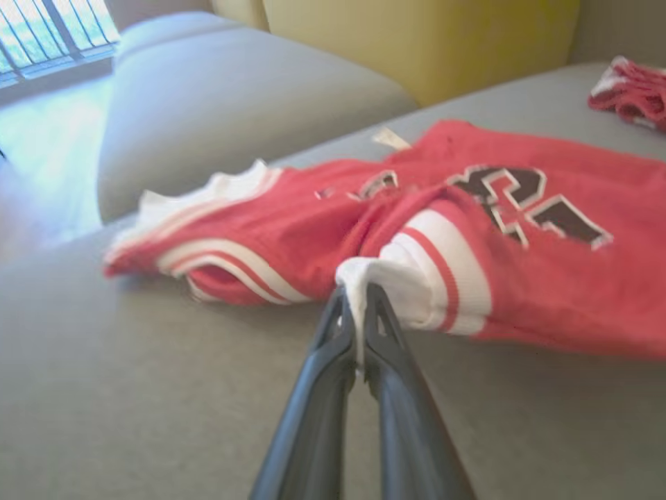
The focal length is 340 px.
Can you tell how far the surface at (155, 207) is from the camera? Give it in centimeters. 32.3 cm
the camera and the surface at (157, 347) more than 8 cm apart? yes
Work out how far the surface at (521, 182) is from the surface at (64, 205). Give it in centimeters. 149.3 cm
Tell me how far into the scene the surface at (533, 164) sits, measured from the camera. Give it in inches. 9.5 in
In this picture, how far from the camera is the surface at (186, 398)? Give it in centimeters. 17.3 cm
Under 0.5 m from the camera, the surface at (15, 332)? yes
